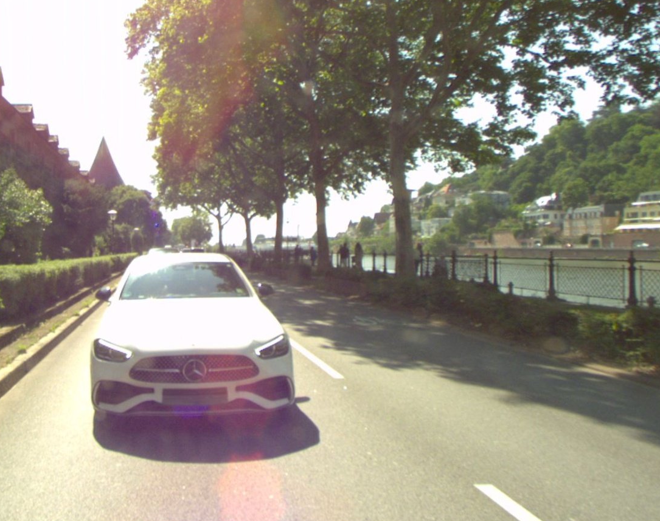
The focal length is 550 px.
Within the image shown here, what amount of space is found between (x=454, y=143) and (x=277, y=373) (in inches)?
1048

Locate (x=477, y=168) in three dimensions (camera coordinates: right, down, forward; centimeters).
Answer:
(681, -476, 3186)

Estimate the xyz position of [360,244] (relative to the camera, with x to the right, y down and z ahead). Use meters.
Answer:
(1.18, -0.86, 31.91)

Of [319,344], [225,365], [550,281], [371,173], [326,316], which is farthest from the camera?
[371,173]

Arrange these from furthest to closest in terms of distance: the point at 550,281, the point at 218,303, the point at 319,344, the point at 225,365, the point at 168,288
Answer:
the point at 550,281 → the point at 319,344 → the point at 168,288 → the point at 218,303 → the point at 225,365

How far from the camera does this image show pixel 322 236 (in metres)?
29.9

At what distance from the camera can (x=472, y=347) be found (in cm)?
1064

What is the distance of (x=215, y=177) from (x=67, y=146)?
15.5 metres

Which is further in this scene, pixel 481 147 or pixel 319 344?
pixel 481 147

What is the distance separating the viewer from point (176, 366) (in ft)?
14.2

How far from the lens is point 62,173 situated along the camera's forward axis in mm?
39508

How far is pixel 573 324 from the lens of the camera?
30.9ft

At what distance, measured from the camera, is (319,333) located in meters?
11.0

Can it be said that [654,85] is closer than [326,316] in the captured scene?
No

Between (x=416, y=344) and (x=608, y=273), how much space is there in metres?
6.52

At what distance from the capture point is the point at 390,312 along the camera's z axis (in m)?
15.0

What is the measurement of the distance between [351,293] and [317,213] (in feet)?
38.8

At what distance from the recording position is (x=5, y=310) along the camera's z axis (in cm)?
796

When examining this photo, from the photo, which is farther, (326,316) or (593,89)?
(593,89)

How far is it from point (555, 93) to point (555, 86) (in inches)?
18.0

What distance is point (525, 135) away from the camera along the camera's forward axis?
28.0 m

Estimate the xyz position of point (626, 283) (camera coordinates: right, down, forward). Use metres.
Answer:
(6.05, 0.48, 14.71)

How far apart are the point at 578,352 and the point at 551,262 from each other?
25.3 feet
